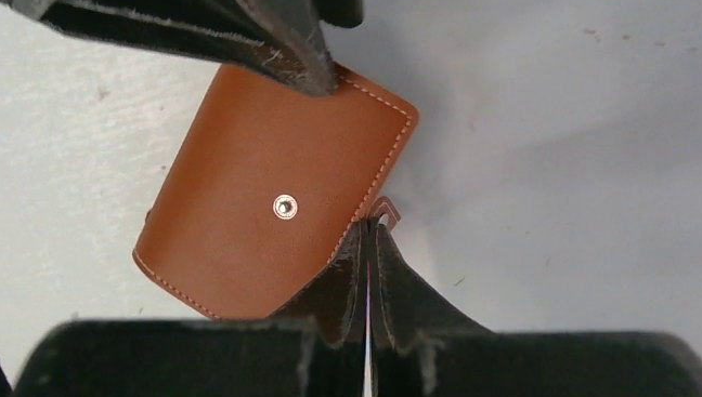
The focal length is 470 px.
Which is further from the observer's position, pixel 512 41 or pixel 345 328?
pixel 512 41

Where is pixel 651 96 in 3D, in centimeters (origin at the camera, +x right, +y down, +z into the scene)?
(12.8, -4.3, 19.0)

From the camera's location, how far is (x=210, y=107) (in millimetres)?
160

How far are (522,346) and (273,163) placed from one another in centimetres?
13.3

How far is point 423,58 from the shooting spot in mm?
184

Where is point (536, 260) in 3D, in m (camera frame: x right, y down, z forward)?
(0.085, 0.028, 0.210)

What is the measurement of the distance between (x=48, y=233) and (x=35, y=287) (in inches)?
1.04

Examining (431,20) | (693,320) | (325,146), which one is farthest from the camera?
(693,320)

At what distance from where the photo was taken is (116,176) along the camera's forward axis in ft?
0.64

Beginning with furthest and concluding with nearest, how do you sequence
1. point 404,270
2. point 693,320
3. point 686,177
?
point 693,320
point 686,177
point 404,270

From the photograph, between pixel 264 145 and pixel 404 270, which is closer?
pixel 404 270

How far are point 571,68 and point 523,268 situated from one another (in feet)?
0.30

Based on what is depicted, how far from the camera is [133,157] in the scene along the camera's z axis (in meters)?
0.19

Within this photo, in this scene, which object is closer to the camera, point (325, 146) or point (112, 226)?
point (325, 146)

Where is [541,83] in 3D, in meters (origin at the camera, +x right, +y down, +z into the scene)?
(0.079, -0.048, 0.188)

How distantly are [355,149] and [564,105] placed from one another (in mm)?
99

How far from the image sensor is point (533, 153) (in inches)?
7.71

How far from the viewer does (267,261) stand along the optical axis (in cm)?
16.3

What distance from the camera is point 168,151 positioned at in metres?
0.19

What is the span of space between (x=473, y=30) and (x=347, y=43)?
0.05m

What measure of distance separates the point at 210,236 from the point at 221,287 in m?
0.02

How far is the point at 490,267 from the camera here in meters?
0.21

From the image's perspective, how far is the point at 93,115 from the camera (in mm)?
188
